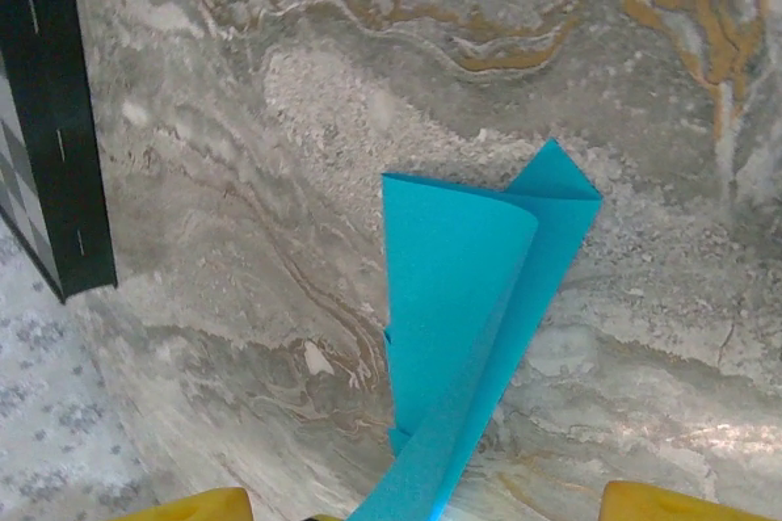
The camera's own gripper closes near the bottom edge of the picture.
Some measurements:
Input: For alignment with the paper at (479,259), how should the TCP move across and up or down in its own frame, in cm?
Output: Right by 1.6 centimetres; up by 2.2 centimetres
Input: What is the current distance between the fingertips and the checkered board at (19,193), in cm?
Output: 42.4 centimetres
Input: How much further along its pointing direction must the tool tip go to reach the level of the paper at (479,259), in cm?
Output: 7.6 centimetres
